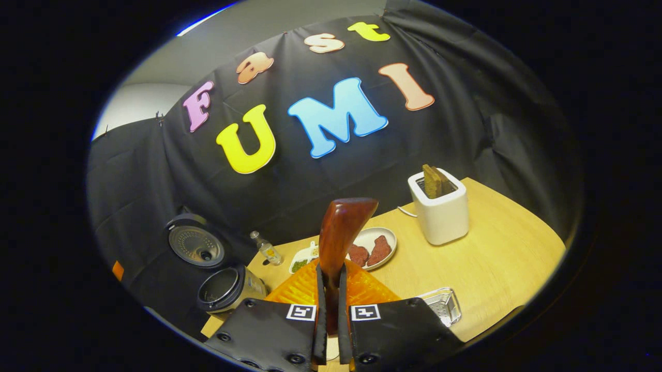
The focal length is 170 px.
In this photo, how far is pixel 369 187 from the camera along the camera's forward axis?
705 mm

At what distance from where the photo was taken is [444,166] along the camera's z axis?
637 mm

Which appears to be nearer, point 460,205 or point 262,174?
point 460,205

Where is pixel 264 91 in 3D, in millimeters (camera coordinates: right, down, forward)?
(-335, -542, 618)

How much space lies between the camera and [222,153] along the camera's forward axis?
2.293 feet

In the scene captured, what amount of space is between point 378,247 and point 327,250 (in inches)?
17.02

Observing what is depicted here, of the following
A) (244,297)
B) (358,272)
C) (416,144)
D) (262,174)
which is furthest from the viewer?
(262,174)

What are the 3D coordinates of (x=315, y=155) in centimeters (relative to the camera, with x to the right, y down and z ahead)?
(-7.4, -16.3, 69.0)

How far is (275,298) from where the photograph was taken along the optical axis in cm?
7.4

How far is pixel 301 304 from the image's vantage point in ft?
0.232

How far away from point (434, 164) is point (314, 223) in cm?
65.5

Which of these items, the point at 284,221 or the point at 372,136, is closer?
the point at 372,136

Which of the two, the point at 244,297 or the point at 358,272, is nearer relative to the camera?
the point at 358,272

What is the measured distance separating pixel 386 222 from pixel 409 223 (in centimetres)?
10.3

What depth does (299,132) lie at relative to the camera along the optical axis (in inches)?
26.26

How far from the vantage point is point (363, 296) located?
8.0 centimetres

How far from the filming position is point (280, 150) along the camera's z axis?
69.5cm

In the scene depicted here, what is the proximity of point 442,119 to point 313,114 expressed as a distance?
0.600 m

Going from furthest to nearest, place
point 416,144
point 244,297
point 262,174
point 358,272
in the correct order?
point 262,174
point 416,144
point 244,297
point 358,272

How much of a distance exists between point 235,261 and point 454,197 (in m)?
0.656

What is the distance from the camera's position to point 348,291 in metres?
0.086

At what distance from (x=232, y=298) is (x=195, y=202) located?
0.848m

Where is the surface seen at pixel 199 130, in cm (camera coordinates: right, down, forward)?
(-77.0, -38.5, 66.0)
